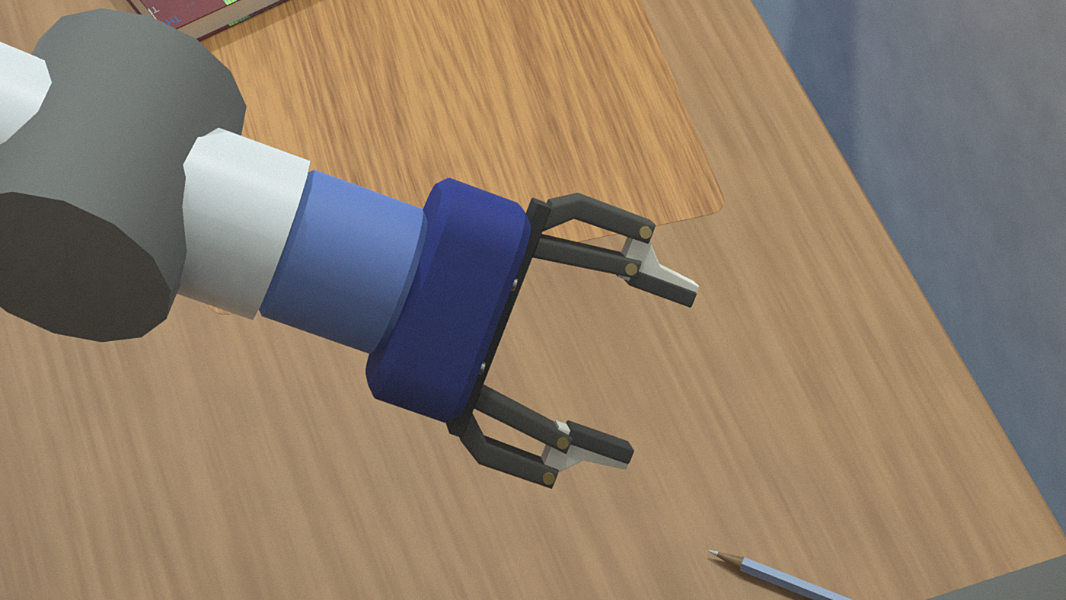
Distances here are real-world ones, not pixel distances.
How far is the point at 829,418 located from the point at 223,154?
0.360m

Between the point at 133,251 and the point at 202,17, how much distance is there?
422 millimetres

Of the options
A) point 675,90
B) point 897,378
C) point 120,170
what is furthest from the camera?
point 675,90

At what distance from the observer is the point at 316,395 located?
1033 millimetres

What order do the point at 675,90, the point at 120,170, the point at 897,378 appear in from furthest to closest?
the point at 675,90
the point at 897,378
the point at 120,170

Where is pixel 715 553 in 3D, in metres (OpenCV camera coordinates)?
(0.081, 0.113, 0.978)

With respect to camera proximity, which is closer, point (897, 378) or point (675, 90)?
point (897, 378)

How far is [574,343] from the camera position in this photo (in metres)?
1.053

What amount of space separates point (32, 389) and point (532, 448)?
238 mm

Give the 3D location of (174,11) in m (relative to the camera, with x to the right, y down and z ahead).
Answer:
(-0.190, -0.153, 1.161)

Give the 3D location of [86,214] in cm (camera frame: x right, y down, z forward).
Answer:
(-15.4, -2.9, 75.3)

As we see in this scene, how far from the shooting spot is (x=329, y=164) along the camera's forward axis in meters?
1.119

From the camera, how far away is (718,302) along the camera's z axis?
1.069 metres

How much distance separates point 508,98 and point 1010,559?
1.175 feet

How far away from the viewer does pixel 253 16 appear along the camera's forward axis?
1.182 metres

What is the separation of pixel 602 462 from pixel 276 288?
0.481ft

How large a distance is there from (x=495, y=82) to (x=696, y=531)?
290 mm

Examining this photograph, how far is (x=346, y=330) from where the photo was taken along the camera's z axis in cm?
81.1

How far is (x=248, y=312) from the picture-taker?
81.0cm

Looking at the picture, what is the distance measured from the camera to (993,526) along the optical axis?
39.10 inches

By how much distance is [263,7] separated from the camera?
1.185 metres

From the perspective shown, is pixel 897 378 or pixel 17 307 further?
pixel 897 378
